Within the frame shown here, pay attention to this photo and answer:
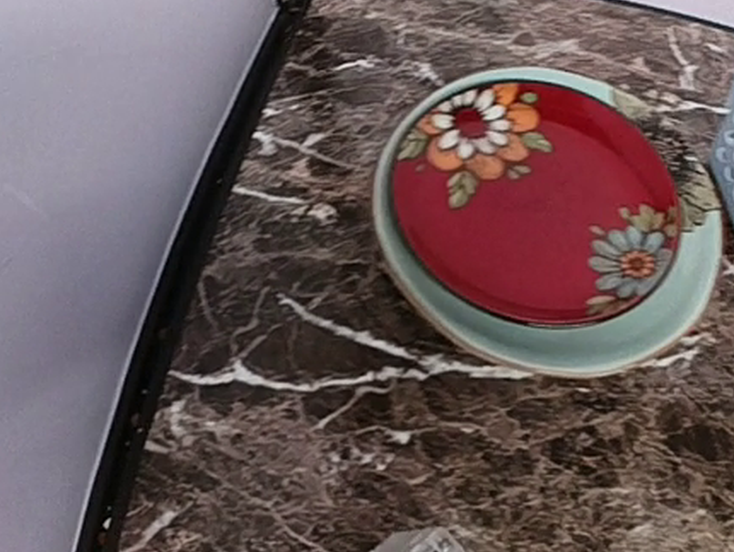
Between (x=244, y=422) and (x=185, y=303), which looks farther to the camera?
(x=185, y=303)

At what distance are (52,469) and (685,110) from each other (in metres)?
0.46

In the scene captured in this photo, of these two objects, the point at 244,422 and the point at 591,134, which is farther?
the point at 591,134

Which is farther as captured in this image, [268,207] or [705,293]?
[268,207]

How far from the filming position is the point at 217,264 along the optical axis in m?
0.33

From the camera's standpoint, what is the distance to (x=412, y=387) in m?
0.28

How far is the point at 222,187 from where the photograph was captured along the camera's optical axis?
0.36m

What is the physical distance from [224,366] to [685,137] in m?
0.32

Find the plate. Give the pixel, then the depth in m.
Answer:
(535, 207), 0.306 m

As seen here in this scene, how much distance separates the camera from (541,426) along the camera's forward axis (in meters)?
0.27

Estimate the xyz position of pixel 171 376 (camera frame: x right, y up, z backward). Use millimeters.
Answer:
(-105, -53, -298)

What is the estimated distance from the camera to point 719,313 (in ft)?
0.94

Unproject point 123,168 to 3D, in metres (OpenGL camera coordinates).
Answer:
(-0.142, 0.065, -0.321)

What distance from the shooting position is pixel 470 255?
0.29 meters

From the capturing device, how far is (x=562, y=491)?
0.833ft

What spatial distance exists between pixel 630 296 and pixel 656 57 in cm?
22.0

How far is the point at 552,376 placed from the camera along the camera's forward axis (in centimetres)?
28.1

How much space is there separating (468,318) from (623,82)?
0.22m
